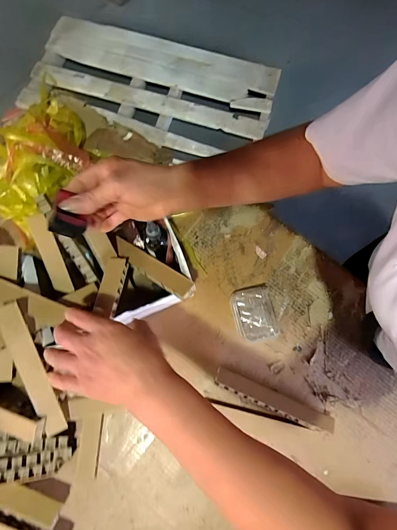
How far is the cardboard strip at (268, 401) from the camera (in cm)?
49.7
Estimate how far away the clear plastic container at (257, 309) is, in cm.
53.0
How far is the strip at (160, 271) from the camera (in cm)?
49.1
